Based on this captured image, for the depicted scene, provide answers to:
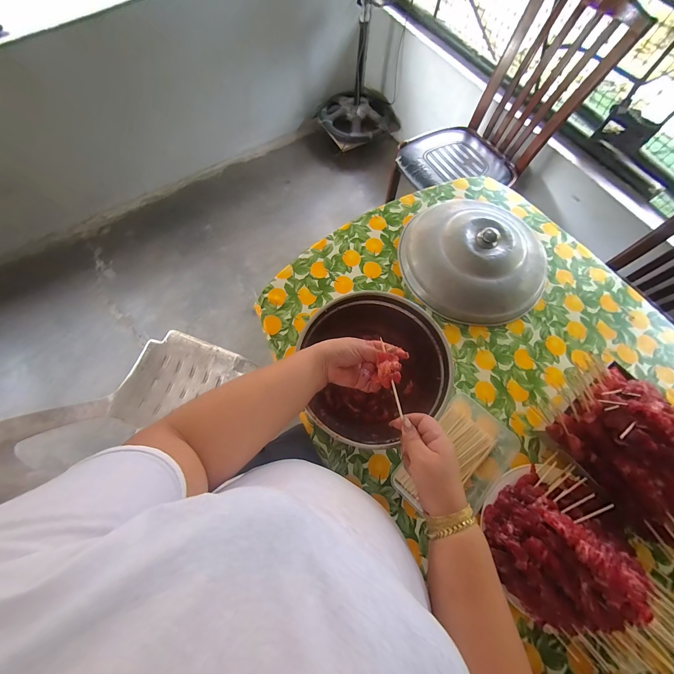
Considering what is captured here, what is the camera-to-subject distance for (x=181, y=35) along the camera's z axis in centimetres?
129.0

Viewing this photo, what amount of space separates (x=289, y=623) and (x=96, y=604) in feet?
0.320

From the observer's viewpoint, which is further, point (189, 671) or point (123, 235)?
point (123, 235)

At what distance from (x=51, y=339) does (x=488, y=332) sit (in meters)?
1.860

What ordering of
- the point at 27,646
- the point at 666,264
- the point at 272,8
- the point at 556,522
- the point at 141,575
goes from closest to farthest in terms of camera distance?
the point at 27,646
the point at 141,575
the point at 556,522
the point at 666,264
the point at 272,8

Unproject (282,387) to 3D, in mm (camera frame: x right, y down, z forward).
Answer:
(-75, 69, 394)

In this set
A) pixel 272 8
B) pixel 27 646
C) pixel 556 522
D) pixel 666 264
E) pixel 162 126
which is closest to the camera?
pixel 27 646

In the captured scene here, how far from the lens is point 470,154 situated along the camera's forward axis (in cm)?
124.3

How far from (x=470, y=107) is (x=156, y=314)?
6.143 ft

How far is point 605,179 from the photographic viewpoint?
3.697 ft

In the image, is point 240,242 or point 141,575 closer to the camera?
point 141,575

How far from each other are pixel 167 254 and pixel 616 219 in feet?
6.584

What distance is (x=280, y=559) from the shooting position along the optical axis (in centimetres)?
18.3

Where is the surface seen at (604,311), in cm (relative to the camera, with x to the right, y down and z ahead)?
(66.4, -6.3, 70.9)

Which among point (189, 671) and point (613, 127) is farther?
point (613, 127)

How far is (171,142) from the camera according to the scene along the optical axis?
1.590 m

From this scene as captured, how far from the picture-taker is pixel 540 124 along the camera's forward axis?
1.126 m

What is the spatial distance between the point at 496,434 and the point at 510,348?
8.00 inches

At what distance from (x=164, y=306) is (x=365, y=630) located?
1607 millimetres

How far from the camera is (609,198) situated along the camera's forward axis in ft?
3.537

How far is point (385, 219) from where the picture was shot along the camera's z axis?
2.585 ft

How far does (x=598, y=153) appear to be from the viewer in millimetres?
1137

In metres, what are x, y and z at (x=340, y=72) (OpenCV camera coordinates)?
(0.018, -1.513, 1.635)
